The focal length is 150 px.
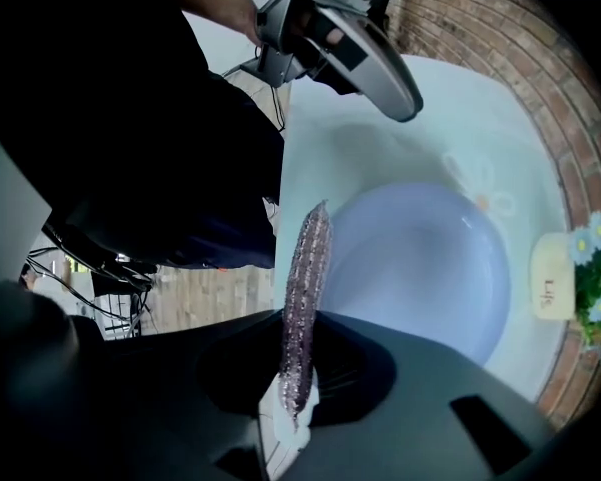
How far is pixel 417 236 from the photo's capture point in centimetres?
14.5

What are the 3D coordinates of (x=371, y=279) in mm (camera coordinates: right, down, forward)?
(79, 43, 157)

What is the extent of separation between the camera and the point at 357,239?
0.522ft

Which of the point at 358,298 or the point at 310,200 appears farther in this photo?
the point at 310,200

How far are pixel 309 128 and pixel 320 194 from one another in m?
0.119

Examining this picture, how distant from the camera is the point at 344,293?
163mm

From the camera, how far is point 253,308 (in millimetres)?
1143

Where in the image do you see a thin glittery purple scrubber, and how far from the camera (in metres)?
(306, 295), 0.085 metres

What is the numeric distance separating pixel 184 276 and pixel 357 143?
79.89 inches

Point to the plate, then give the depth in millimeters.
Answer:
(422, 266), 140 millimeters

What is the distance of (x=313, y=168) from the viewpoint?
0.644 feet

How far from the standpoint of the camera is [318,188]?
0.627 ft

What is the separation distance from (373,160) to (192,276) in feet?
6.168

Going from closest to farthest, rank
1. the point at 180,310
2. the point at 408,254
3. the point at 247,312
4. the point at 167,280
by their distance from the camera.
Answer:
the point at 408,254 < the point at 247,312 < the point at 180,310 < the point at 167,280

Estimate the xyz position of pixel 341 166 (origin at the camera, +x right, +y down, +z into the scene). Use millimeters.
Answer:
(54, -98, 185)

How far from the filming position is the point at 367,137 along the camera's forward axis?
0.581ft

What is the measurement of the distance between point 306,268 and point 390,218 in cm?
11.7

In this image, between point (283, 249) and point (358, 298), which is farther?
point (283, 249)

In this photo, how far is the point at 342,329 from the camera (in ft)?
0.242
